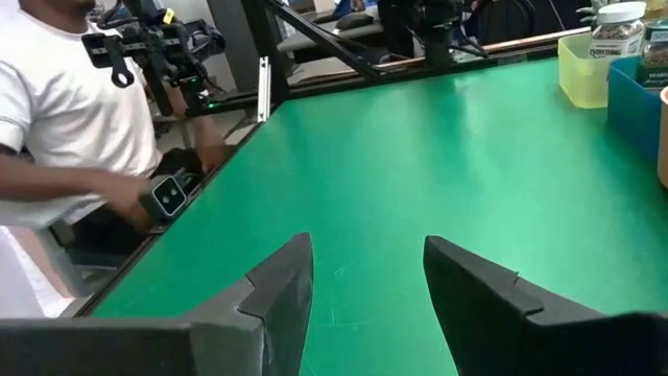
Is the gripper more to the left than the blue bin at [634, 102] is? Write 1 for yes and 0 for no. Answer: 1
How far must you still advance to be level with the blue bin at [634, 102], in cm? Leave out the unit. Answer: 25.2
